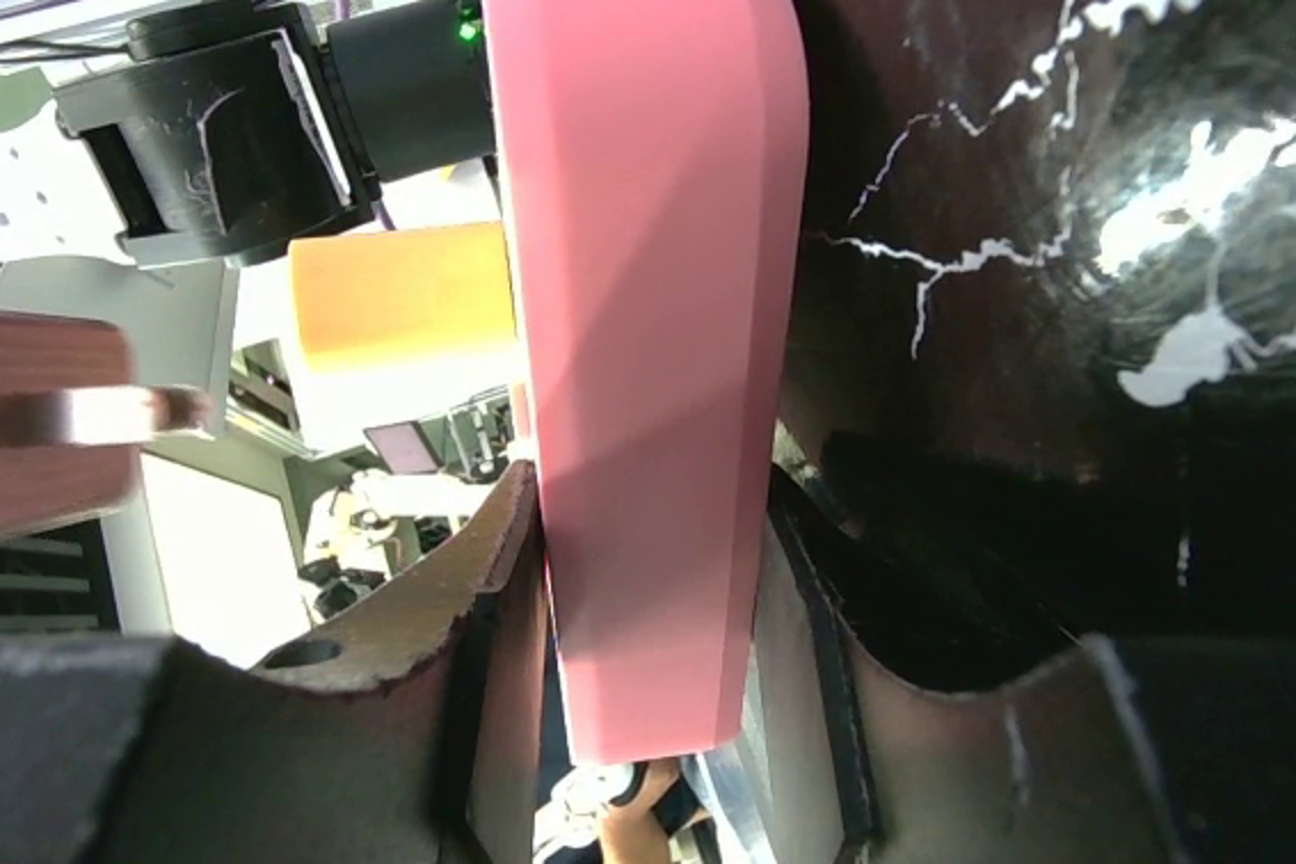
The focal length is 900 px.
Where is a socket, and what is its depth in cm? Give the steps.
Location: (645, 325)
Opposite edges: (530, 375), (782, 347)
Apparent span = √((782 − 530)² + (375 − 347)²) = 254 px
Physical span ≈ 2.8 cm
Distance = focal length × physical span ÷ apparent span = 900 × 2.8 ÷ 254 = 9.9 cm
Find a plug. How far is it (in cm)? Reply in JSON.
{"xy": [30, 421], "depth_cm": 11.1}
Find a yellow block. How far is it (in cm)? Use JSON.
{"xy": [396, 314], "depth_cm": 17.7}
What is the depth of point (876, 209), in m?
0.088
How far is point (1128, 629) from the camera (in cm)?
6.8
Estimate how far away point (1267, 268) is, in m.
0.045
